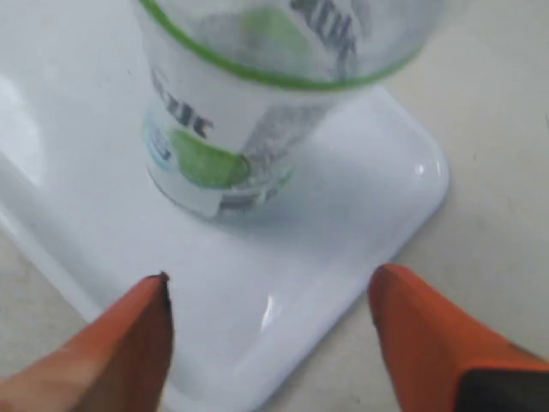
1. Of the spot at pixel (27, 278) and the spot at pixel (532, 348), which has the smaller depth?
spot at pixel (27, 278)
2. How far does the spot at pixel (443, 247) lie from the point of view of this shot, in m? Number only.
0.218
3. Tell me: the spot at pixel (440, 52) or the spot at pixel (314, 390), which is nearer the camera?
spot at pixel (314, 390)
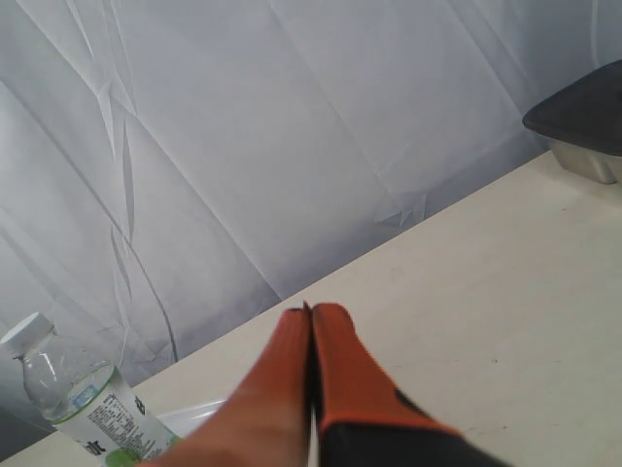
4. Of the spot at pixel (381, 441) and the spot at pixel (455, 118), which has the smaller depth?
spot at pixel (381, 441)
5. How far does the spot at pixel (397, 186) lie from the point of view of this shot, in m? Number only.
0.775
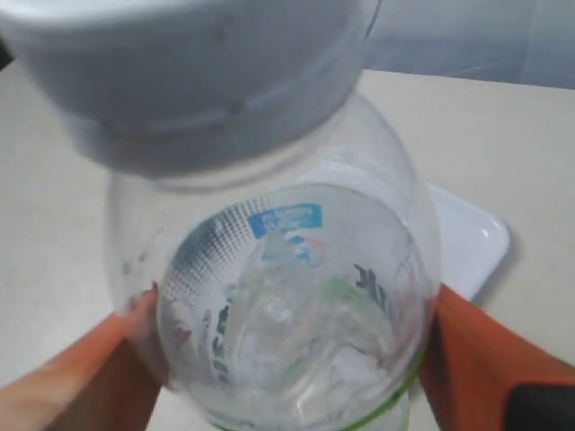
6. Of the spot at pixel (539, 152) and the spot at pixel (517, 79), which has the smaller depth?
spot at pixel (539, 152)
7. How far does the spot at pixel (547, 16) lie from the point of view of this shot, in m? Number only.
0.511
